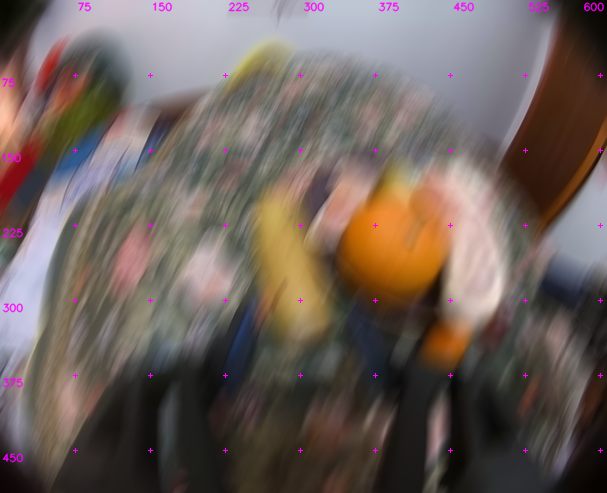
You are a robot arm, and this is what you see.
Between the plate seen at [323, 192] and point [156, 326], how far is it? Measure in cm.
16.7 centimetres
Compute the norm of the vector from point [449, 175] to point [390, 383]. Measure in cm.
15.7 centimetres
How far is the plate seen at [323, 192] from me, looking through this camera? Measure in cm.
20.1 centimetres
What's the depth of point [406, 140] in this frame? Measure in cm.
33.5 centimetres
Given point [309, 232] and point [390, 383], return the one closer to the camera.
point [390, 383]
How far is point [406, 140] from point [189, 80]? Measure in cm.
130.7 centimetres
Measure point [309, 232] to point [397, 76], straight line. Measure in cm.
150.6 centimetres
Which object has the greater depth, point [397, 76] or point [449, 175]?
point [397, 76]
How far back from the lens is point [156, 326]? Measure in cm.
11.7 centimetres
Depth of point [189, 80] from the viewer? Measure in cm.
98.3 centimetres
